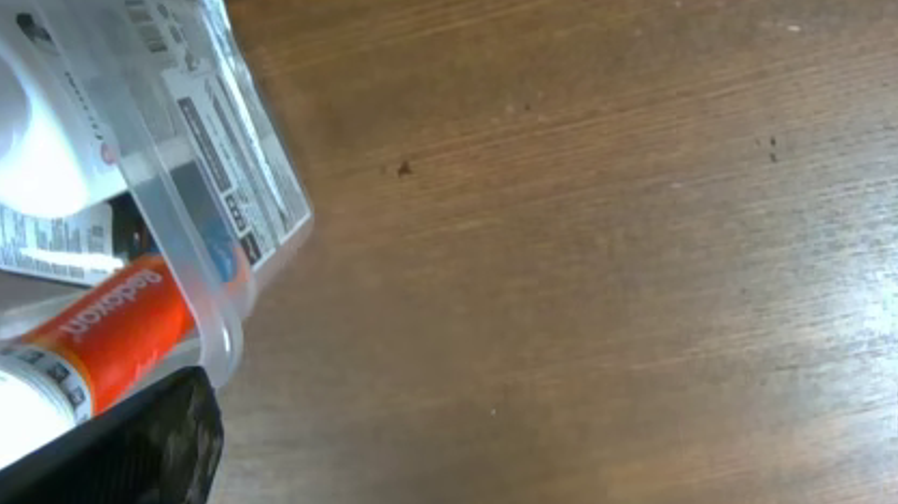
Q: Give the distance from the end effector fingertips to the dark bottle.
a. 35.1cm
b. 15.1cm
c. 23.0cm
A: c. 23.0cm
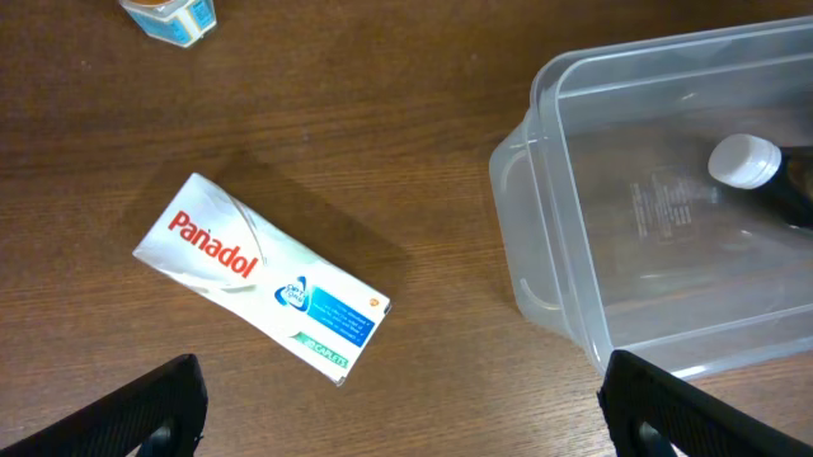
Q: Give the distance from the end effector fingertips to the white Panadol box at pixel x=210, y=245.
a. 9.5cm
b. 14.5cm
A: b. 14.5cm
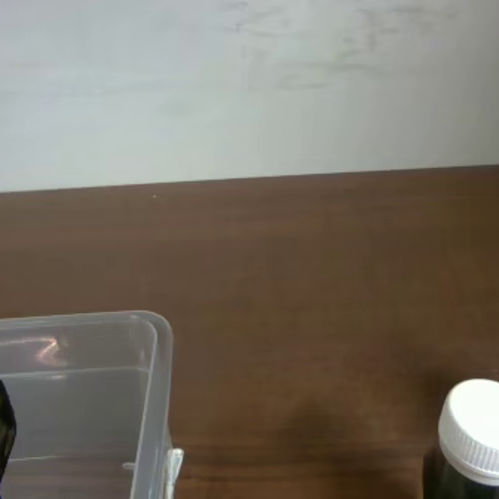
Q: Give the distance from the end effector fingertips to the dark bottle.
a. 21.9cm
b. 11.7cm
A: b. 11.7cm
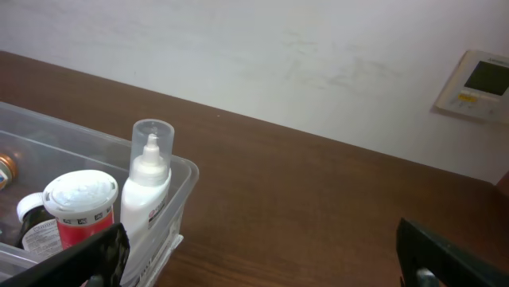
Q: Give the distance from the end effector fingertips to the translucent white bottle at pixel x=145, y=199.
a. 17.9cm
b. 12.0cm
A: b. 12.0cm
